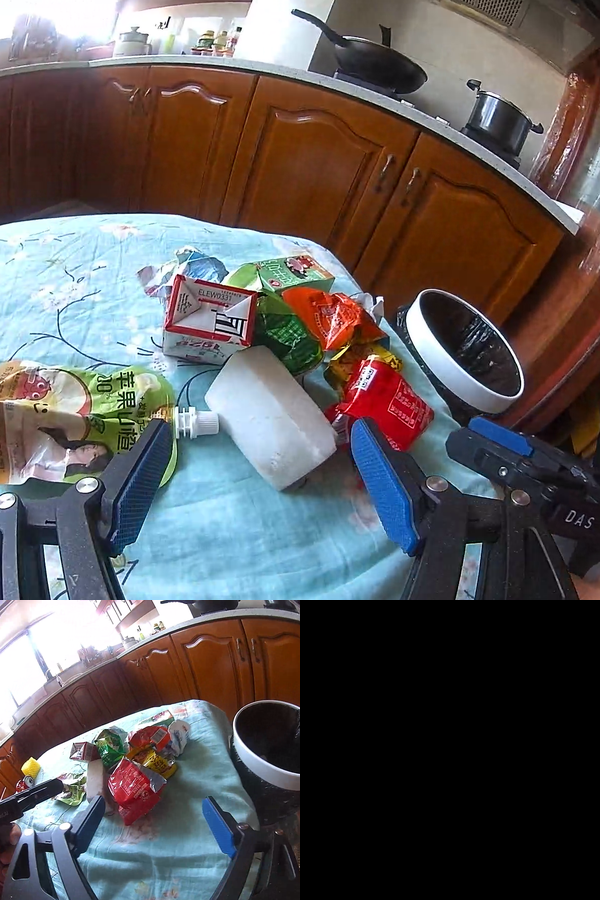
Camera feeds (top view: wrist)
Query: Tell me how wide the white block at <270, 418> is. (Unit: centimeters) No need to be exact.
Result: 5 centimetres
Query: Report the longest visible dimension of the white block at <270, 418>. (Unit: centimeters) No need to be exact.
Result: 8 centimetres
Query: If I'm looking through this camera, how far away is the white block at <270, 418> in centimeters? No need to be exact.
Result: 17 centimetres
